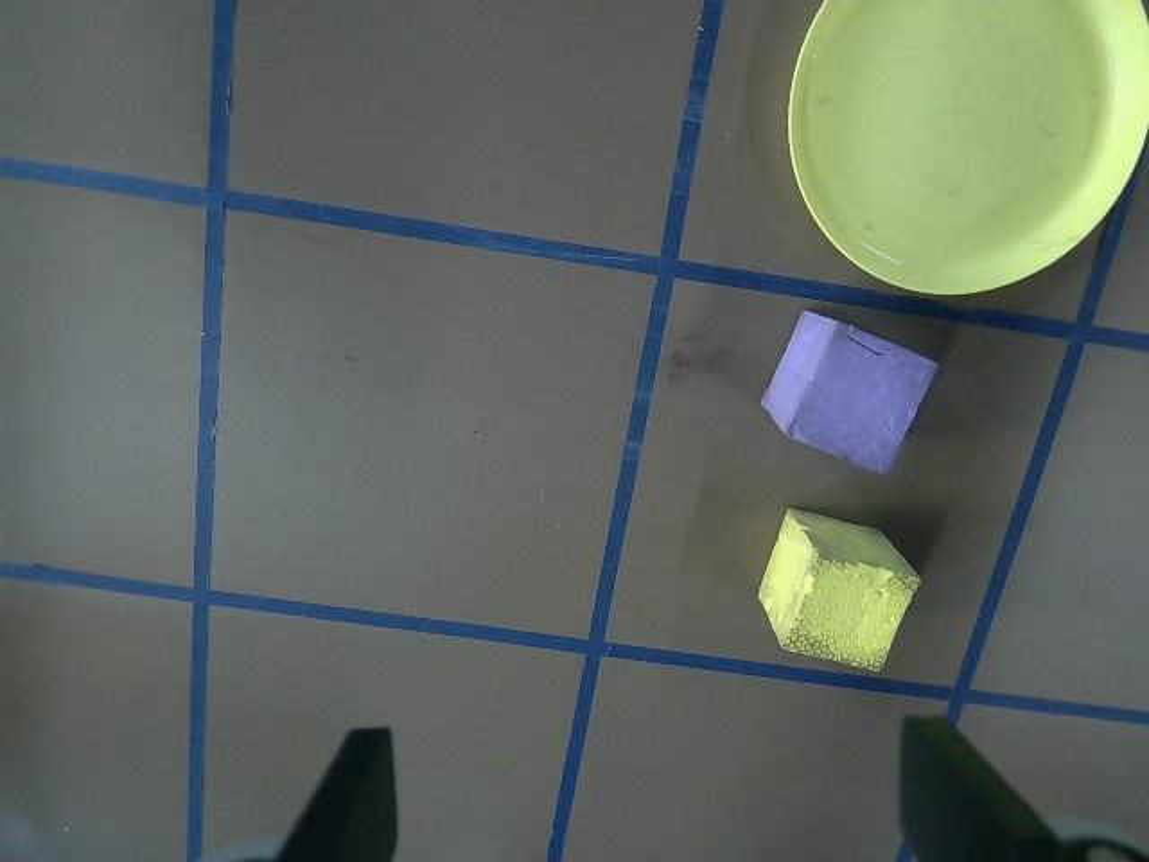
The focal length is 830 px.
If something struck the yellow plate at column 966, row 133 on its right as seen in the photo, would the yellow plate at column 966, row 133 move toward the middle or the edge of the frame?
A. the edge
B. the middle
B.
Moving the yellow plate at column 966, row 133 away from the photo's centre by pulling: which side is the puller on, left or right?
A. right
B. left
A.
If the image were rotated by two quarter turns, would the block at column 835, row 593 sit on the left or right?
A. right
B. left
B.
